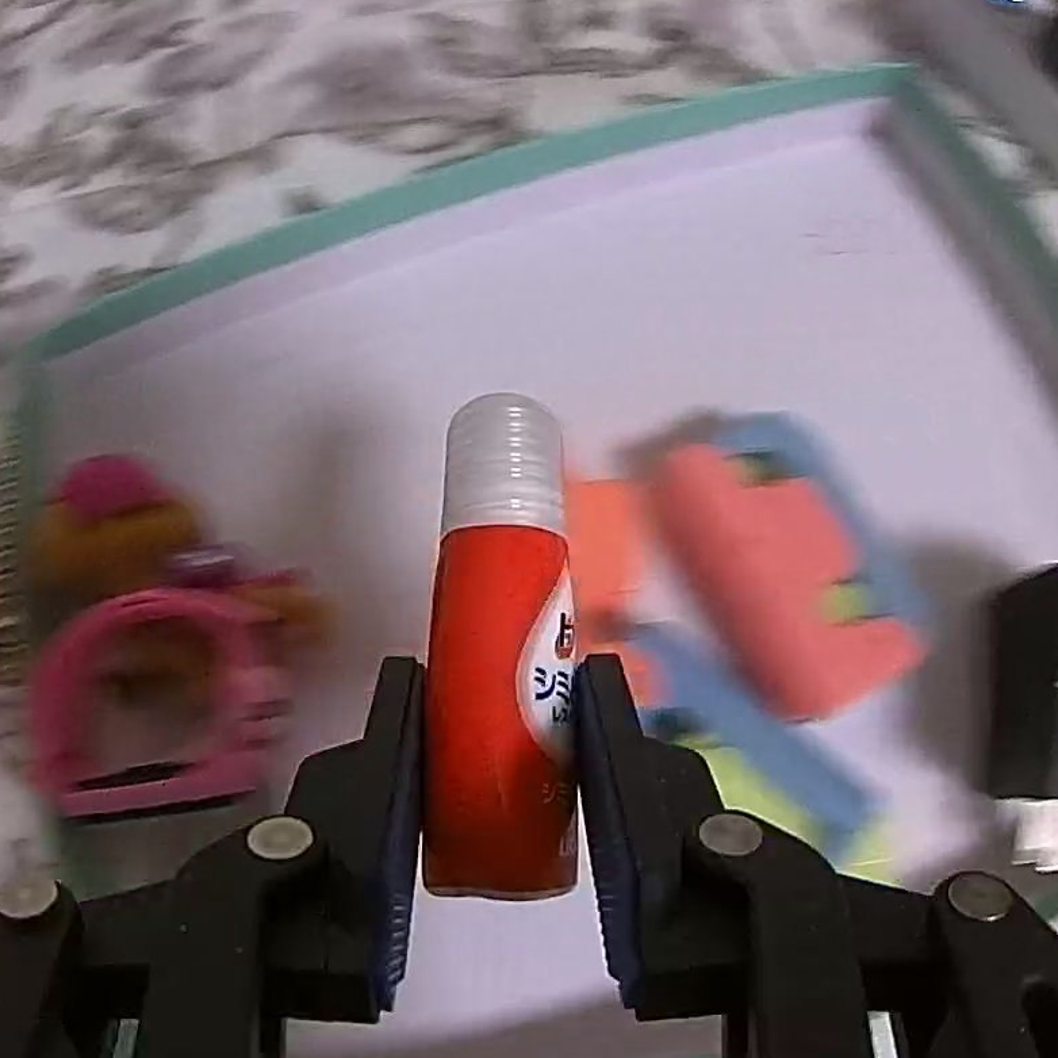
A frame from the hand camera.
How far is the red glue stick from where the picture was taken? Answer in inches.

4.2 inches

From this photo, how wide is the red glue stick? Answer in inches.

0.8 inches

